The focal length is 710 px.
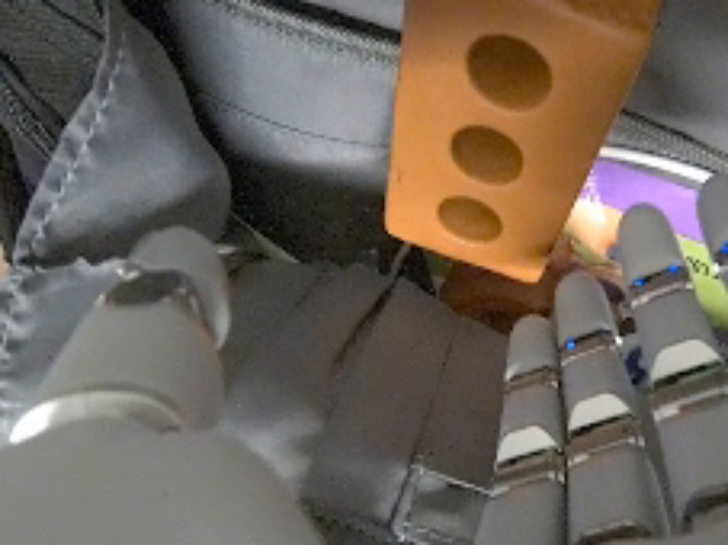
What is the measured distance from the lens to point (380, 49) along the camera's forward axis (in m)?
0.223

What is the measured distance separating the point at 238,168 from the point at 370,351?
9.6 centimetres

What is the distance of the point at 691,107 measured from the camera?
19.8 cm

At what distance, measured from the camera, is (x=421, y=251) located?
0.282 m

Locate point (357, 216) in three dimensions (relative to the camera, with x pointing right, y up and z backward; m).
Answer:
(0.000, 0.018, -0.278)

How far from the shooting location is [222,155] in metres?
0.282

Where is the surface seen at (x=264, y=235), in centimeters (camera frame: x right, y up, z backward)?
(-3.7, 1.2, -30.4)

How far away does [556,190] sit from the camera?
0.190 m

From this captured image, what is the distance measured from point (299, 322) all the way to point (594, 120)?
107 mm

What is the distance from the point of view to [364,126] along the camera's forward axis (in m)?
0.245

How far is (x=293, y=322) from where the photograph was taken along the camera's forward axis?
22.8 centimetres

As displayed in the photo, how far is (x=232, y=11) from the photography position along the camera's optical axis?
23.4cm

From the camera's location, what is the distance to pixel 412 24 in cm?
16.6

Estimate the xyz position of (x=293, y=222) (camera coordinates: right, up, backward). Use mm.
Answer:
(-25, 16, -295)
